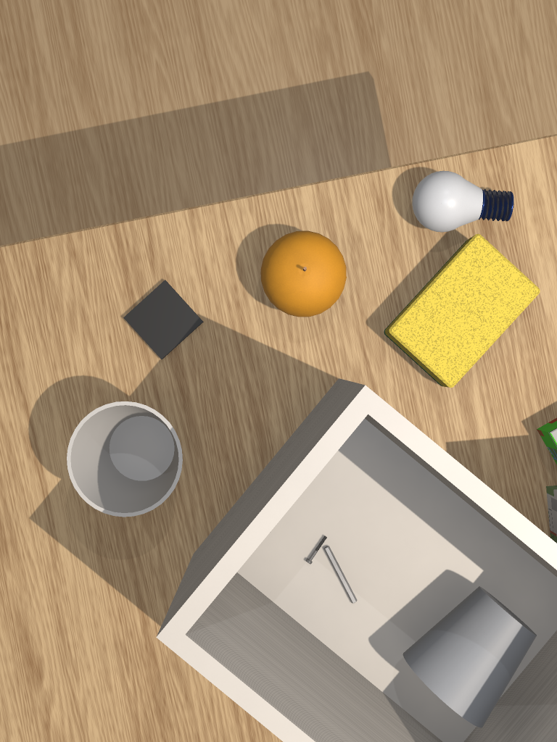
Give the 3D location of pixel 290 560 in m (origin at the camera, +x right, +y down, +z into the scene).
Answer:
(0.010, 0.166, 0.719)

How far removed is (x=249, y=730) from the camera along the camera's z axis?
2.373 ft

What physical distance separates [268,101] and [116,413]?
1.100 m

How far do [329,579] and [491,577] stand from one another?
14.1cm

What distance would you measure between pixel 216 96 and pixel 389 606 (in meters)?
1.181

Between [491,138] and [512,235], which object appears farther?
[491,138]

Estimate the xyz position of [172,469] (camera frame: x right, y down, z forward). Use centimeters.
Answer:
(-8.7, 8.1, 68.0)

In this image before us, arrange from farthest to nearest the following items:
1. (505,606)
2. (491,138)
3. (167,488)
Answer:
(491,138) → (505,606) → (167,488)

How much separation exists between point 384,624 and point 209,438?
22.3 centimetres

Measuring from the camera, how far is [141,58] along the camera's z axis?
160.9 centimetres

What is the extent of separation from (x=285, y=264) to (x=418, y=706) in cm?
40.2

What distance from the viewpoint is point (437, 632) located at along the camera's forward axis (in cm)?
67.1

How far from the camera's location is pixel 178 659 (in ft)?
2.371

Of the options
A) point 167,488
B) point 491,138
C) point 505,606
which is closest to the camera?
point 167,488

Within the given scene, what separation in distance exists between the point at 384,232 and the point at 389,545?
275 millimetres

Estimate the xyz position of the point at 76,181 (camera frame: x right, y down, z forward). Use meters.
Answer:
(-0.396, -0.372, 1.611)

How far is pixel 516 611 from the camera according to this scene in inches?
28.31

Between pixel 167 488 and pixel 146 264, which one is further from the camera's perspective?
pixel 146 264

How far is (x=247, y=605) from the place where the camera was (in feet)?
2.143

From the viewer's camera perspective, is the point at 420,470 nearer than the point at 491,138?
Yes

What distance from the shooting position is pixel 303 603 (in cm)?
71.9

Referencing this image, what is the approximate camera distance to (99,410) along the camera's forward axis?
63.6 centimetres

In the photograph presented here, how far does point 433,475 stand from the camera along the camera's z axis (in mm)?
718
